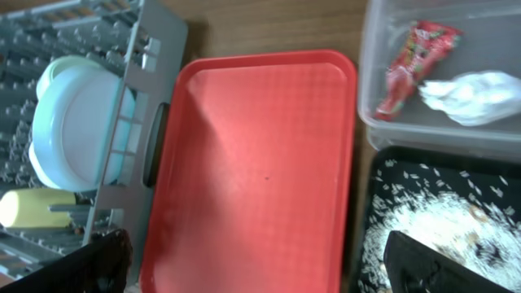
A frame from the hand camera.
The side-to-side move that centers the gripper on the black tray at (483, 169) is 240 mm right.
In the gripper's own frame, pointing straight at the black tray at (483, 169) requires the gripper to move down.
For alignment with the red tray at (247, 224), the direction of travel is left.
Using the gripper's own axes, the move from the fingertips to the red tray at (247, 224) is 17 mm left, 188 mm down and 225 mm forward.
